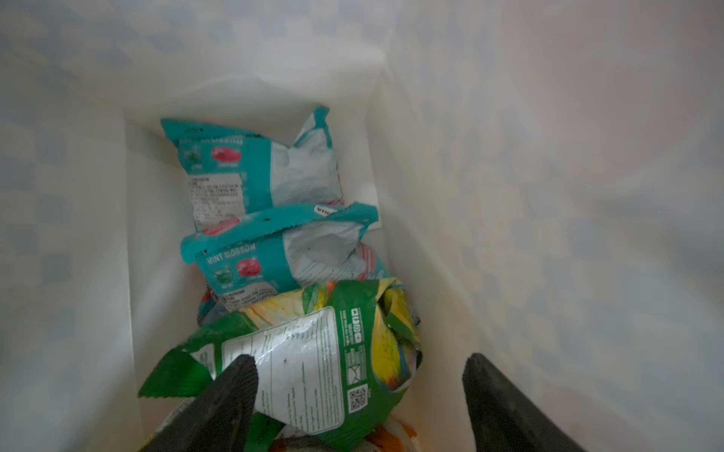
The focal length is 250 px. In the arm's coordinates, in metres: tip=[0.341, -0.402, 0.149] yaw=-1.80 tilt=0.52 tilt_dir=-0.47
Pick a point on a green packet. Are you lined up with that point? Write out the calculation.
Green packet: pixel (330, 338)
Where the gripper would land: (346, 330)
Gap right in the image ≈ -0.009 m
Gap up in the image ≈ -0.003 m
Image right, in the arm's axes = (cos(yaw), sin(yaw)) = (cos(-1.80), sin(-1.80)) = (-0.227, -0.974)
Image up, in the arm's axes = (-sin(yaw), cos(yaw)) = (0.974, -0.227)
Move = gap right · image right + gap up · image up = -0.009 · (-0.227, -0.974) + (-0.003) · (0.974, -0.227) = (-0.001, 0.009) m
Target = tip + move = (0.341, -0.402) + (-0.001, 0.009) = (0.340, -0.393) m
Length of the move = √((-0.001)² + 0.009²) = 0.009 m
Lined up (within 0.02 m)? 0.009 < 0.02, so yes
